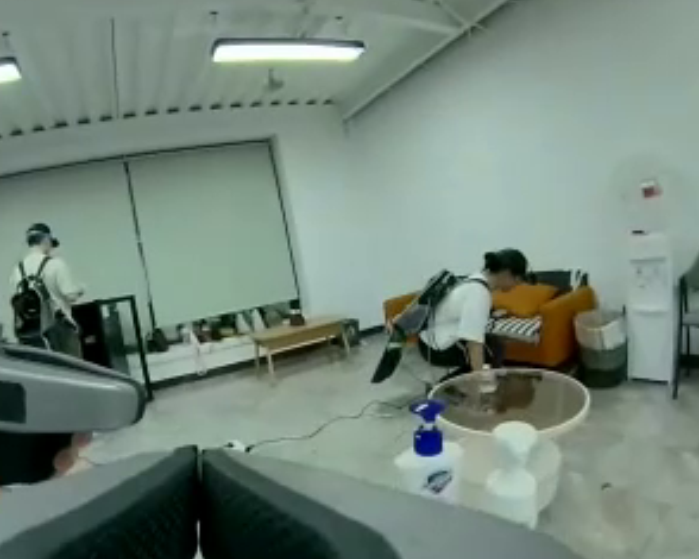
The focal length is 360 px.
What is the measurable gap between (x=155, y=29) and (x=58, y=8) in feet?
2.818

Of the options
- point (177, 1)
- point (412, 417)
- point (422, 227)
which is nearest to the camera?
point (177, 1)

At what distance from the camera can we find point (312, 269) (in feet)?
14.717

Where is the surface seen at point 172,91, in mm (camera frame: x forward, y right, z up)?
(3084, -1664, 1969)

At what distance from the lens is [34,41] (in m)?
1.539

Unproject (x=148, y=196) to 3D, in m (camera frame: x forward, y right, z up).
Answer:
(3.547, -2.208, 0.977)

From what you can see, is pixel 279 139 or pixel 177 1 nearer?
pixel 177 1

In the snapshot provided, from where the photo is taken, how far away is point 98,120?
3.024m

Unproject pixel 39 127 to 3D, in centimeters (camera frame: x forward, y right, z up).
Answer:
(260.0, -309.2, 168.8)

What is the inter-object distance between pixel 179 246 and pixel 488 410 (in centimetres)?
344.0

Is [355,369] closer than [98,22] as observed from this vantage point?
No

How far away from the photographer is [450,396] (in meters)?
1.675

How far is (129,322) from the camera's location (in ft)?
9.933

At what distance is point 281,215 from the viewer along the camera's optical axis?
14.735ft

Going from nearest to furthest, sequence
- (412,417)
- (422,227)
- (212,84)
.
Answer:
(412,417) → (212,84) → (422,227)

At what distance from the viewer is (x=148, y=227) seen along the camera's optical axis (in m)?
3.544

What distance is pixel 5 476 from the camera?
12.6 centimetres

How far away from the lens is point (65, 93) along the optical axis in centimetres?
230.5

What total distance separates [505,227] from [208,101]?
329.9cm

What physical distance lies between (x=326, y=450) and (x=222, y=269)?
2639 mm

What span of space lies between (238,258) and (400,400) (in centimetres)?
249.5

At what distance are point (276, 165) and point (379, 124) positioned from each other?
1362mm

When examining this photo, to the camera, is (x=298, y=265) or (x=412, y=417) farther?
(x=298, y=265)
